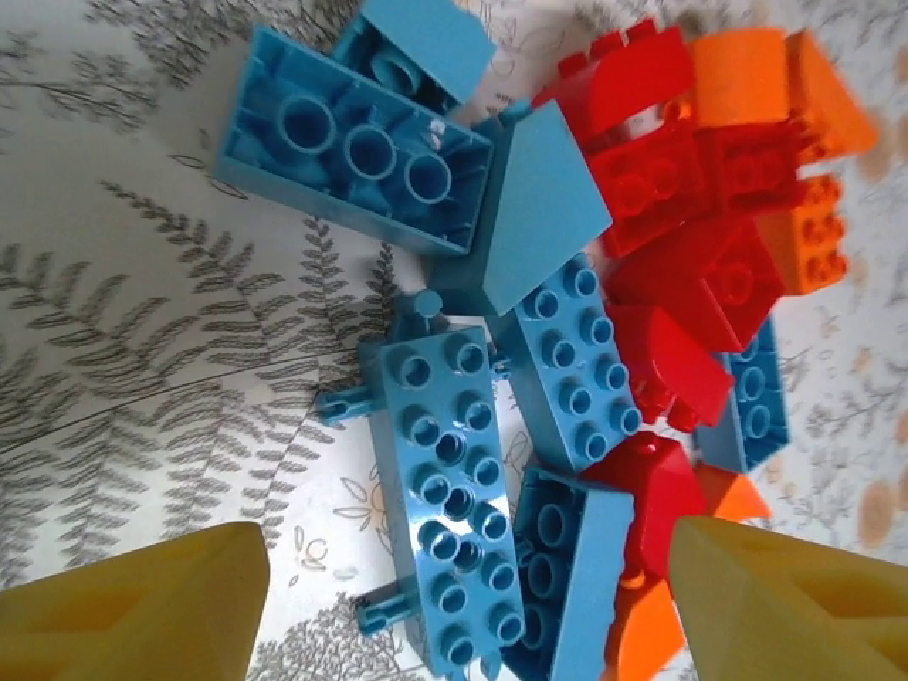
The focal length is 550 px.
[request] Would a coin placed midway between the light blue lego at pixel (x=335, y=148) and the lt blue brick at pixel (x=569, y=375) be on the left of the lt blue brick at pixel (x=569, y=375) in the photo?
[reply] yes
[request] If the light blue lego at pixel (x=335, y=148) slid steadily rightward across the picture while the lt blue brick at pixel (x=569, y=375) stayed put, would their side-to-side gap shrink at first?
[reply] yes
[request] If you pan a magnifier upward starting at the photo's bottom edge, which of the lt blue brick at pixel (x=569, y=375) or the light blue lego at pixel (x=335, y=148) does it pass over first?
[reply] the lt blue brick
